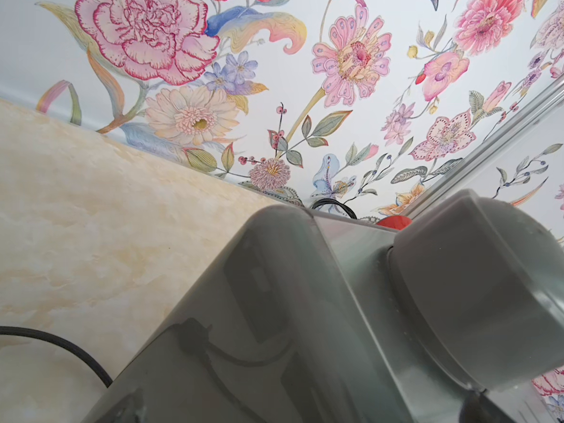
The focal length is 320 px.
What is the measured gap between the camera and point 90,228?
37.6cm

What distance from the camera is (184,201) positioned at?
1.646 ft

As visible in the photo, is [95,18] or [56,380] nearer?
[56,380]

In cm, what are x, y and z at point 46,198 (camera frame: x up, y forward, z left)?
(1.2, 36.8, 25.3)

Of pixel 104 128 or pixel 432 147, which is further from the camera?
pixel 432 147

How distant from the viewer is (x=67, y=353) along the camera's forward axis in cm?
28.6

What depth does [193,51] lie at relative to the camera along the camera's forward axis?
46.1 cm

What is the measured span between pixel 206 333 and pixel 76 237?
0.286 meters

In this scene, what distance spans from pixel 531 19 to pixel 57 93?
0.785 meters

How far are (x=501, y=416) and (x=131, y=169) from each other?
49.1 cm

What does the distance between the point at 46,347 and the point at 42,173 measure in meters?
0.193

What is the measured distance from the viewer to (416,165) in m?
0.786

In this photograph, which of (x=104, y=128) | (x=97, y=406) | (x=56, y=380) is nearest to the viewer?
(x=97, y=406)

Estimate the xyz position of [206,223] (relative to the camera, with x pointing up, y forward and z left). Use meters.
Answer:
(-0.019, 0.499, 0.113)

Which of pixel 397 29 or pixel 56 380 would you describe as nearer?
pixel 56 380

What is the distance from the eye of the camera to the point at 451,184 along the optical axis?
2.799 ft

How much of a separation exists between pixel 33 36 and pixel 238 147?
29.4 centimetres

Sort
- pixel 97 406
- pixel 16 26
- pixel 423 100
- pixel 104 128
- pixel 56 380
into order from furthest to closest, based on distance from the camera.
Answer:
pixel 423 100
pixel 104 128
pixel 16 26
pixel 56 380
pixel 97 406

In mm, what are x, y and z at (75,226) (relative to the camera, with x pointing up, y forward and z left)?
(-17, 366, 223)

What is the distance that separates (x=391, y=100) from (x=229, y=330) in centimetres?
59.2

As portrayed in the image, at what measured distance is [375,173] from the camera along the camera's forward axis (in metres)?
0.761

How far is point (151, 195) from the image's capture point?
466 millimetres

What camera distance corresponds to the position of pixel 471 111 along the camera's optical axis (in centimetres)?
70.6
